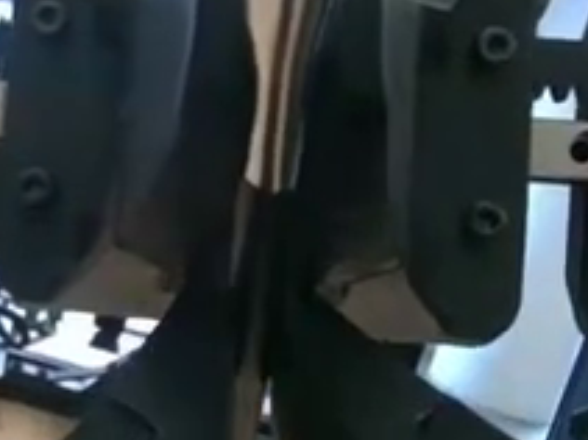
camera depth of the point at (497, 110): 0.138 m
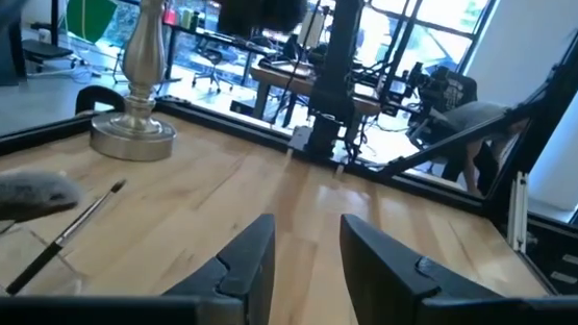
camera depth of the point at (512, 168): 0.628 m
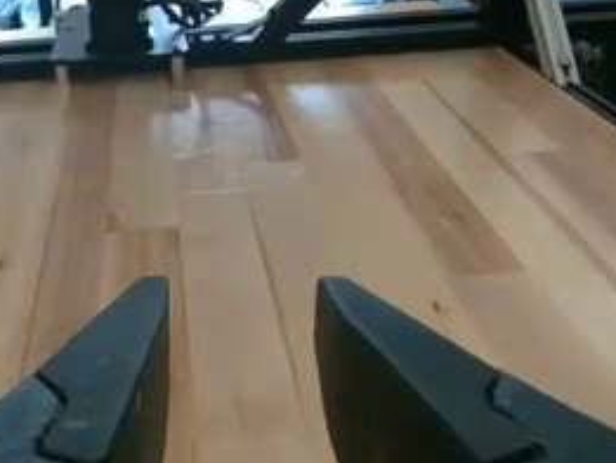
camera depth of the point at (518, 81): 0.661 m
